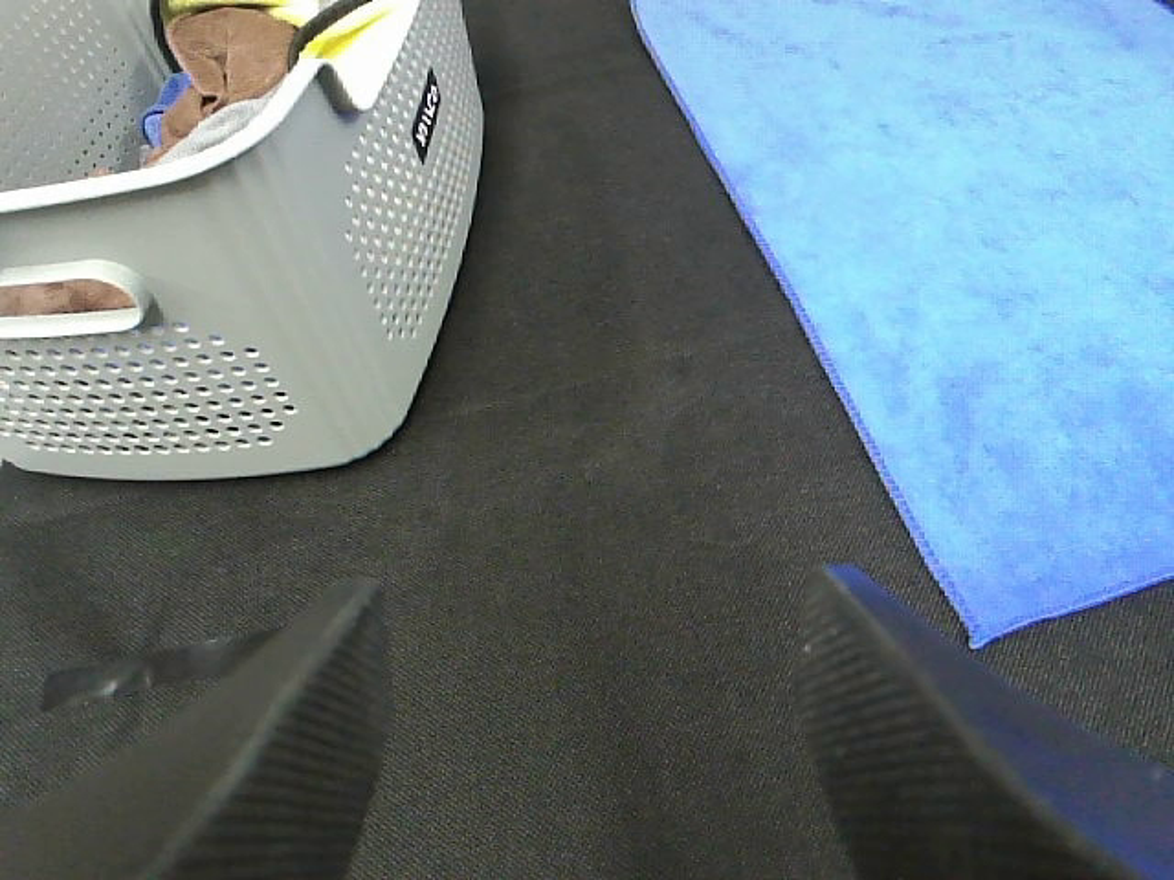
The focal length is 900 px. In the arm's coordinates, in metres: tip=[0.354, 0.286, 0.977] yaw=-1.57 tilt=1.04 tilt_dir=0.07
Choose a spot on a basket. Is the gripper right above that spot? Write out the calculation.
Basket: at (237, 277)
Where the gripper would land: below the image
Gap right in the image ≈ -0.139 m
Gap up in the image ≈ 0.196 m
Image right, in the arm's axes = (cos(yaw), sin(yaw)) = (cos(-1.57), sin(-1.57)) = (0.001, -1.000)
Image up, in the arm's axes = (-sin(yaw), cos(yaw)) = (1.000, 0.001)
Move = gap right × image right + gap up × image up = -0.139 × (0.001, -1.000) + 0.196 × (1.000, 0.001) = (0.196, 0.139) m
New position = tip + move = (0.354, 0.286) + (0.196, 0.139) = (0.550, 0.425) m
Distance to move = √(0.196² + 0.139²) = 0.240 m
Lined up (within 0.02 m)? 0.240 ≥ 0.02, so no
